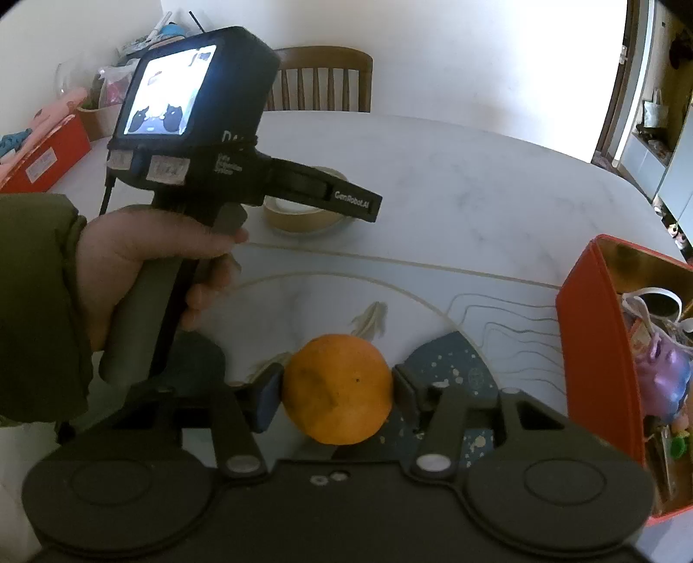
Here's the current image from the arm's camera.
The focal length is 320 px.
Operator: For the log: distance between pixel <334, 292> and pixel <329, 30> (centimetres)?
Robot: 100.1
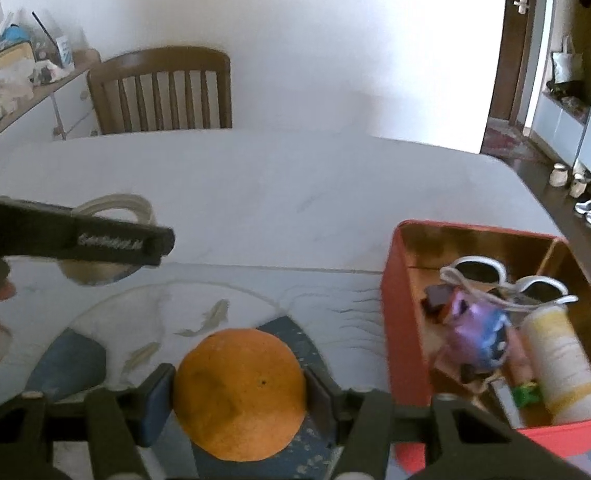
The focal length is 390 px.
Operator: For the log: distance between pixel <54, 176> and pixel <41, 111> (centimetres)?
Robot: 45.6
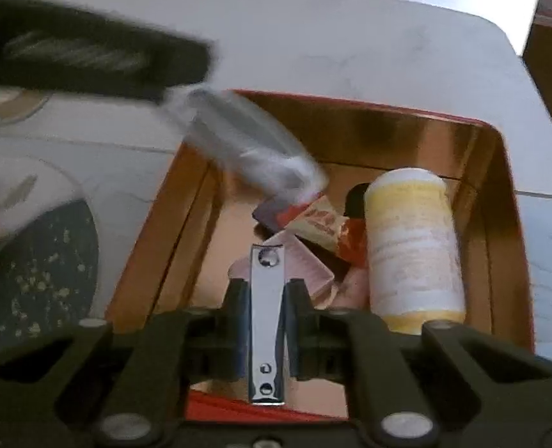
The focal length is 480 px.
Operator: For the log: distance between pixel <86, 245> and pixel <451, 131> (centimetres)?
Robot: 23.5
